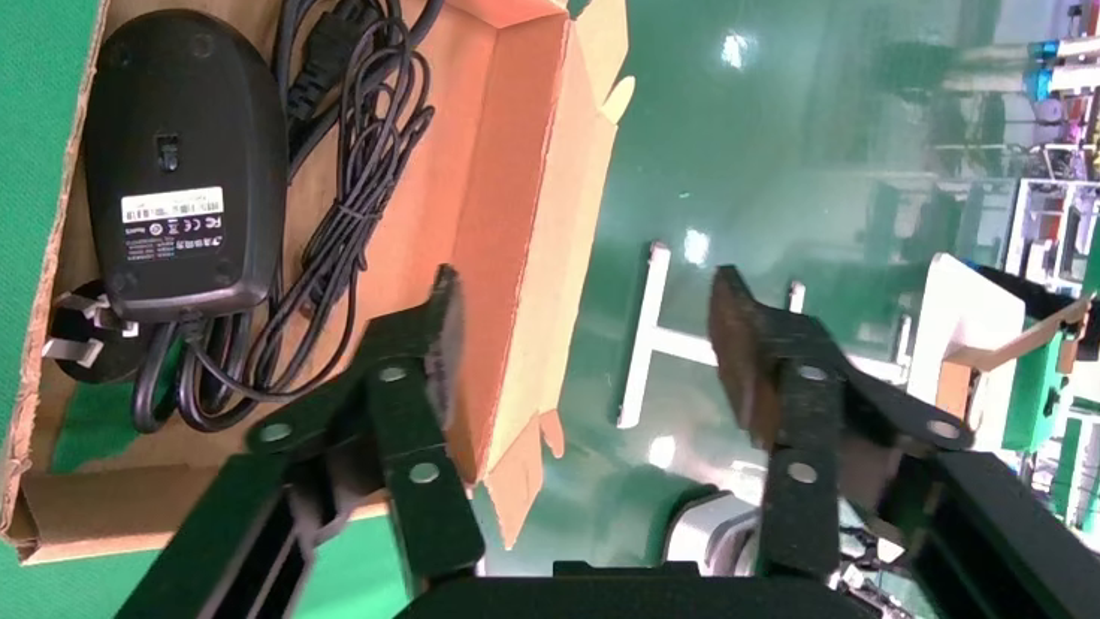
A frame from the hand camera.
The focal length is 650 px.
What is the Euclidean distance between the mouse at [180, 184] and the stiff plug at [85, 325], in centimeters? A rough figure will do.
6
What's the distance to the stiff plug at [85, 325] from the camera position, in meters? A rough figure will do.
0.21
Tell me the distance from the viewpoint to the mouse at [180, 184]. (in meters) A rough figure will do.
0.20
